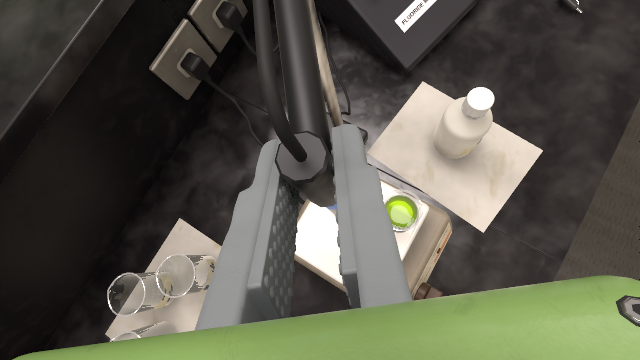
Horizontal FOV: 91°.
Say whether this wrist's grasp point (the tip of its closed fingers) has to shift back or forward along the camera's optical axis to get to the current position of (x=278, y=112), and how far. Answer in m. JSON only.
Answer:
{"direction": "back", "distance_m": 0.070}

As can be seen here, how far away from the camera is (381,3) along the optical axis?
17.80 inches

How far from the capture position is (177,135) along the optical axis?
0.513 meters

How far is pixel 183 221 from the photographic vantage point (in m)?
0.494

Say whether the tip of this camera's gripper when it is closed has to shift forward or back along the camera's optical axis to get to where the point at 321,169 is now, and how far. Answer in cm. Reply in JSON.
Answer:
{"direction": "back", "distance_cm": 4.8}

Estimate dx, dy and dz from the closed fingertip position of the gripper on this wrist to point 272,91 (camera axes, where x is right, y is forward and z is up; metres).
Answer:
(-0.009, -0.072, 0.001)

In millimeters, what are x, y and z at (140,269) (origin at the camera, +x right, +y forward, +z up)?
(-277, 488, -138)

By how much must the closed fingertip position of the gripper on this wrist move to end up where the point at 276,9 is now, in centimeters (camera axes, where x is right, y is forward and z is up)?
(-1.7, -0.6, 5.5)

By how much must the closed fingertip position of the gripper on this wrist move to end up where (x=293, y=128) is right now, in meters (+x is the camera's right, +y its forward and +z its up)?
(-0.008, -0.022, 0.000)

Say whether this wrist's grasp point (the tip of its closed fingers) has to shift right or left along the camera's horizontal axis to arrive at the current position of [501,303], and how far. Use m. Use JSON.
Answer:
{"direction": "right", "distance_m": 0.027}

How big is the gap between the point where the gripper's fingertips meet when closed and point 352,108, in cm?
36.0

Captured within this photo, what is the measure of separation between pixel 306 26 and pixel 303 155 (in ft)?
0.227

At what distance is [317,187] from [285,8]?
0.082 m

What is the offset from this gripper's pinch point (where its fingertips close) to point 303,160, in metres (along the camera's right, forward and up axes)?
(-0.003, -0.047, -0.014)

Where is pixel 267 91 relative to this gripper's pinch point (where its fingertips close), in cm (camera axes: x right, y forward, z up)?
(-1.0, -7.2, 0.1)

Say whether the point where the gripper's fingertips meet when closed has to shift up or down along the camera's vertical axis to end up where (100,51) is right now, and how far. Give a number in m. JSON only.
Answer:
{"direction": "up", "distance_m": 0.123}

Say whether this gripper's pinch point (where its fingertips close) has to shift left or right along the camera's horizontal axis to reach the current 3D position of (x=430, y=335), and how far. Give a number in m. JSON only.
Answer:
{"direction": "right", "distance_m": 0.017}

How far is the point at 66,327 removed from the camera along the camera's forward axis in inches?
19.15

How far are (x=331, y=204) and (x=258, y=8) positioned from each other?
0.274ft

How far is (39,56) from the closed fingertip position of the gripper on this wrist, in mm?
326
